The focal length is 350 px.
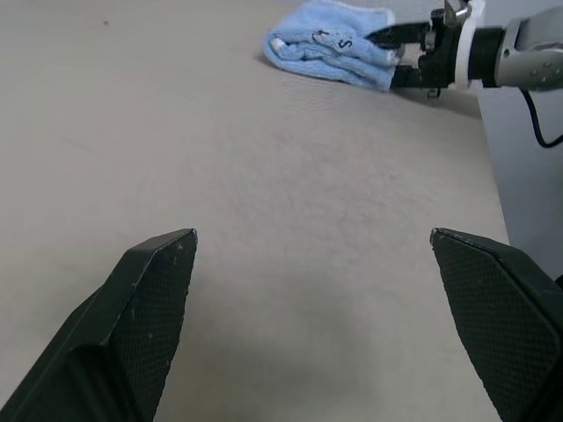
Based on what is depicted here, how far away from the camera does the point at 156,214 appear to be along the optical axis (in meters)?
0.21

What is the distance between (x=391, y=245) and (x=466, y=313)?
0.13 meters

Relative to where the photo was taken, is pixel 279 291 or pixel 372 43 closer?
pixel 279 291

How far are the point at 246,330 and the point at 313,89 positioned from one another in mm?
297

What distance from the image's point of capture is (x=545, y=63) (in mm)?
294

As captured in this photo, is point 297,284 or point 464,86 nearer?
point 297,284

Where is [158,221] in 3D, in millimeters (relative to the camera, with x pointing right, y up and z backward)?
(-73, -6, -206)

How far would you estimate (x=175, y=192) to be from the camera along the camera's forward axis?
0.23m

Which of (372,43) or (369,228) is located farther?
(372,43)

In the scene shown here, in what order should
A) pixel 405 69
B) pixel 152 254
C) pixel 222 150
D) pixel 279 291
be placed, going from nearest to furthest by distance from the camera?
pixel 152 254, pixel 279 291, pixel 222 150, pixel 405 69

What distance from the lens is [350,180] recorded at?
0.26m

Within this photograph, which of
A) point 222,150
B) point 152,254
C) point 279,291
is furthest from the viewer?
point 222,150

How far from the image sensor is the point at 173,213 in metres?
0.21

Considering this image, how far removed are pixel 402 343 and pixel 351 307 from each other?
0.094 ft

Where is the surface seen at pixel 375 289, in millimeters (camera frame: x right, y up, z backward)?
(50, -42, -186)

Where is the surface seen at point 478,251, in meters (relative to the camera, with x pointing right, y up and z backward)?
(0.045, -0.009, -0.079)

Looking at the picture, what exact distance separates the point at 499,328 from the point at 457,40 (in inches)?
13.25

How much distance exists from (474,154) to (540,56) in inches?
3.73

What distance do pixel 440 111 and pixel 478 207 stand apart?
0.17 m

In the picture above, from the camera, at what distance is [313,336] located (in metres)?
0.16

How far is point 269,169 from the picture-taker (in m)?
0.26

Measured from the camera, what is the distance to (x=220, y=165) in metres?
0.26

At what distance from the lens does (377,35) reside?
36.5 centimetres
